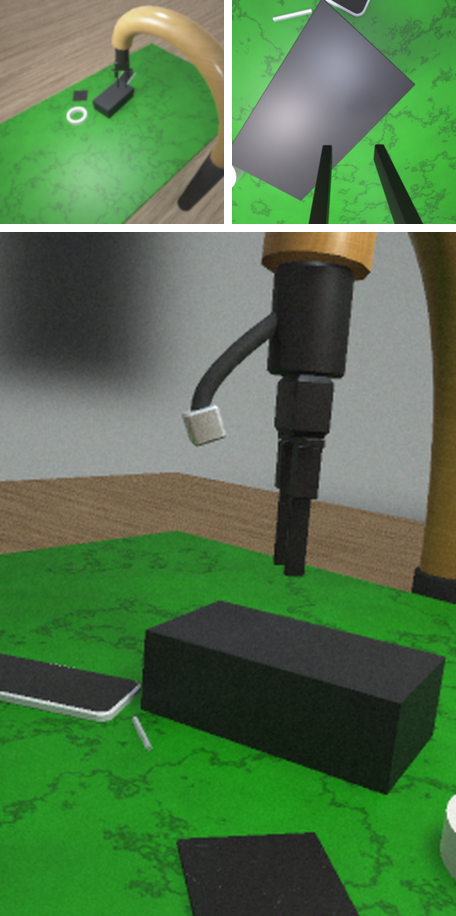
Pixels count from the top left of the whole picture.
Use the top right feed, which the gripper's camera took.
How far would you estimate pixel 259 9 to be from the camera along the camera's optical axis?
0.561ft

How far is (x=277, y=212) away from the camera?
297 millimetres

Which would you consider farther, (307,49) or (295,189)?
(295,189)

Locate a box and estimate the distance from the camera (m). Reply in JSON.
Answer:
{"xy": [317, 104], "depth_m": 0.145}

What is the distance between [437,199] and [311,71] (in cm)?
32.6

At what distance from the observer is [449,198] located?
0.282 m

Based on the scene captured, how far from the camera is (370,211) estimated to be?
295mm

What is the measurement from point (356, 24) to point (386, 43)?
43 millimetres

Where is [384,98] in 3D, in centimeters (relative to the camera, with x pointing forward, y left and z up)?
(14.3, -3.8, 1.3)

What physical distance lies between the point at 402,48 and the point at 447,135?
0.496 feet

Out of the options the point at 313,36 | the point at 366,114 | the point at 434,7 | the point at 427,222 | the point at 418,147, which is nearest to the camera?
the point at 313,36

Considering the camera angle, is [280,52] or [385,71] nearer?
[385,71]

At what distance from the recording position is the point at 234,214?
29.9 centimetres

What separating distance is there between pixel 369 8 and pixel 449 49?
0.112m

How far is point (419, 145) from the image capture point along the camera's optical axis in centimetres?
23.9

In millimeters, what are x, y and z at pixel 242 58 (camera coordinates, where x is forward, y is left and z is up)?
(191, 130, 68)

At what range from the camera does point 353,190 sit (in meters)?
0.275

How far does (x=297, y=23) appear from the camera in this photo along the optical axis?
0.176m
